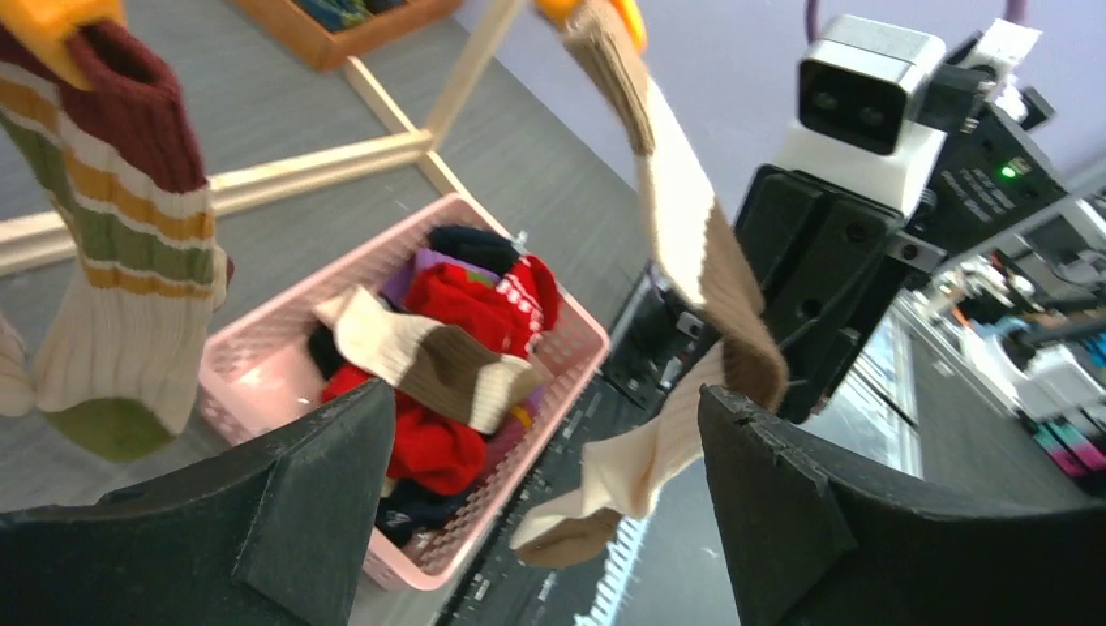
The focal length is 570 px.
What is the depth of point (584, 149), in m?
0.880
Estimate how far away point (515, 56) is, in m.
0.871
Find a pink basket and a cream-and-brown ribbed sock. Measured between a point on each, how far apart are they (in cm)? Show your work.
Pink basket: pixel (258, 377), depth ≈ 42.4 cm
Cream-and-brown ribbed sock: pixel (466, 381), depth ≈ 44.1 cm
Offset in the image plane ≈ 15.5 cm
Depth offset = 44.1 - 42.4 = 1.7 cm
Straight-line distance = √(offset in the image plane² + depth offset²) = √(15.5² + 1.7²) = 15.6 cm
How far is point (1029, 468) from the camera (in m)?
3.537
